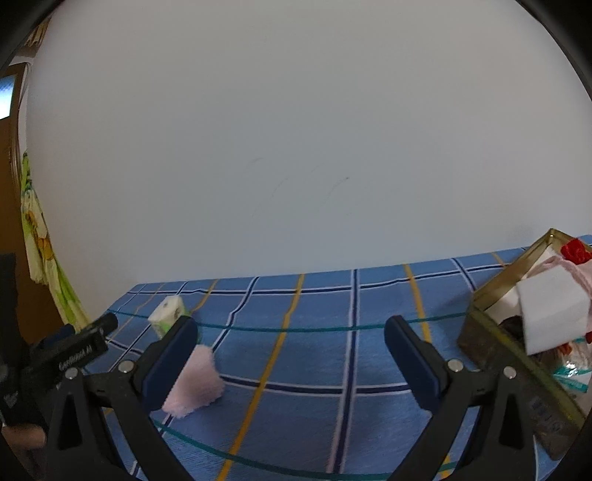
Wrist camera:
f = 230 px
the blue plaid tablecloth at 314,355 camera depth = 18.5 cm.
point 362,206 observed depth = 26.4 cm.
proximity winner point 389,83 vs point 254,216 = Point 389,83.
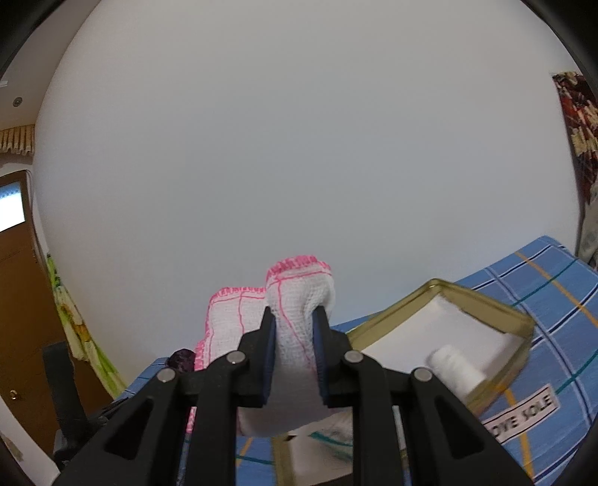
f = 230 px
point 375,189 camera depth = 33.1 cm.
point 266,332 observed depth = 9.8 cm.
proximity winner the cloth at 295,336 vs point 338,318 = The cloth at 295,336.
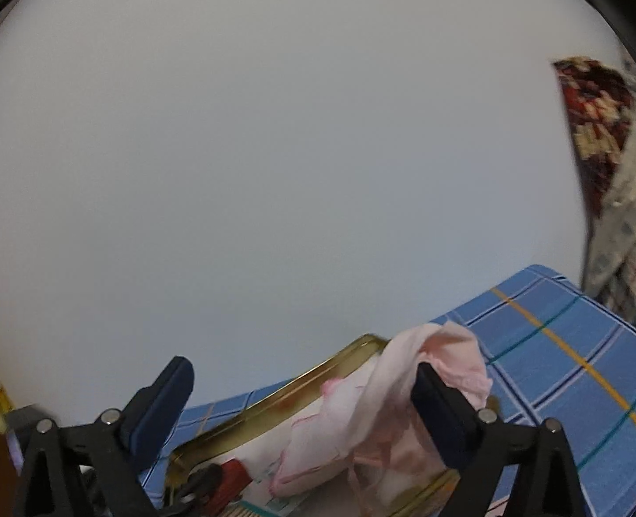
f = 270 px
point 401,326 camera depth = 35.8 cm.
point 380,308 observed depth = 34.7 cm.
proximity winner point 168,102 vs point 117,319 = Point 168,102.
